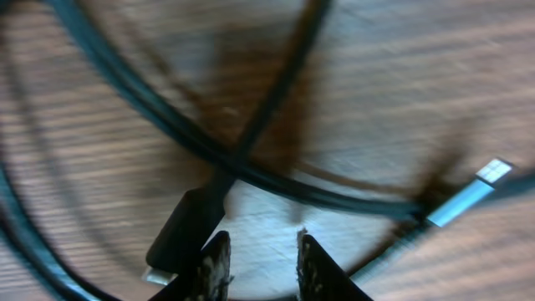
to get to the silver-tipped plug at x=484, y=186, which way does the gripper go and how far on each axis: My fingers reach the silver-tipped plug at x=484, y=186 once I move 7.9 centimeters to the right, 1.8 centimeters up and 1.1 centimeters forward.
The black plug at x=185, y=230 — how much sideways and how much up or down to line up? The alignment correction needed for the black plug at x=185, y=230 in the tool frame is 2.6 centimeters to the left and 1.0 centimeters up.
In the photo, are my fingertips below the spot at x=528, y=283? No.
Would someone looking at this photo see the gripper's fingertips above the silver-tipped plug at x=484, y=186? No.
